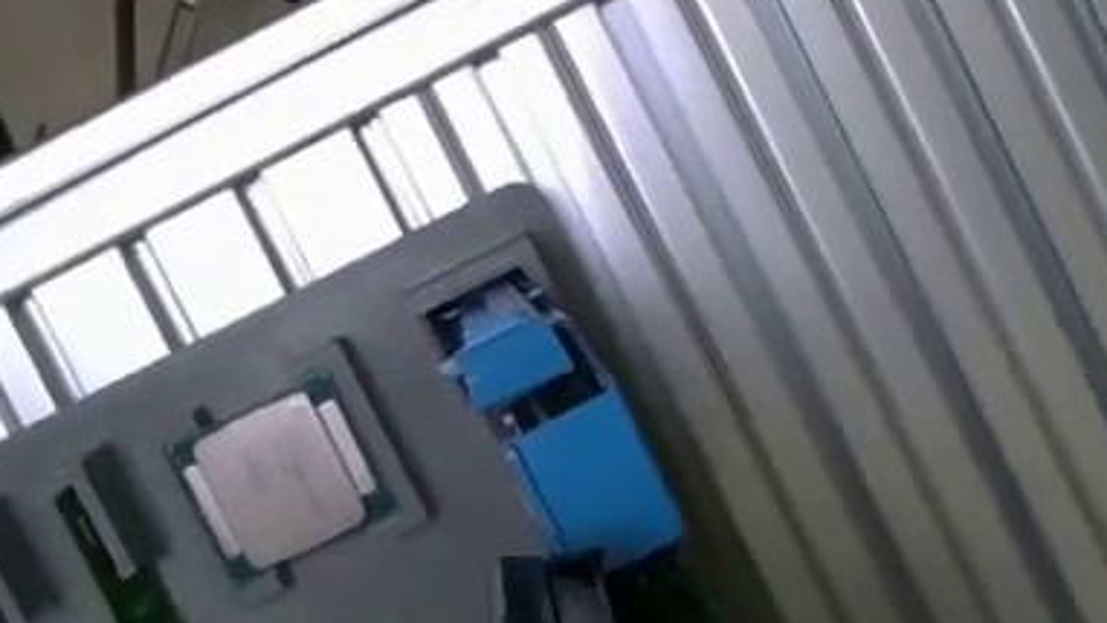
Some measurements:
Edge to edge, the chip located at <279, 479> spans 2 inches.
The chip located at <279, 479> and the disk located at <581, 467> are 6 inches apart.
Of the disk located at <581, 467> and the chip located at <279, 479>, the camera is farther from the chip.
